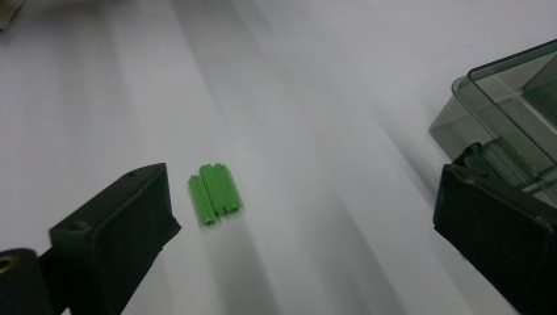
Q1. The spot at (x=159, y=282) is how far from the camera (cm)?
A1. 12.0 cm

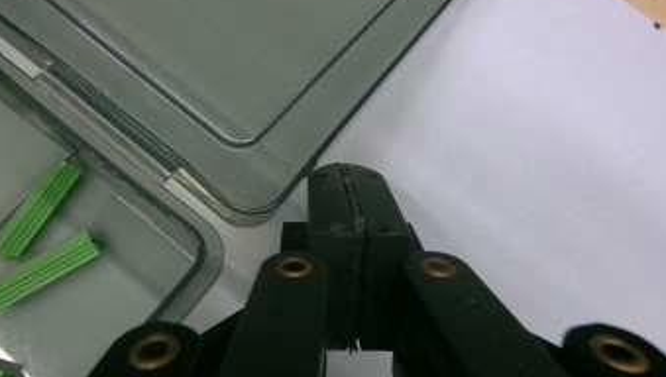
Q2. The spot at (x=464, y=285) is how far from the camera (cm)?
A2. 6.7 cm

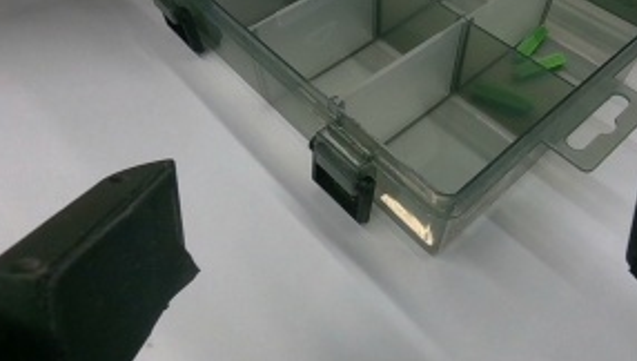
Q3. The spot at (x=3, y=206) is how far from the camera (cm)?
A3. 19.4 cm

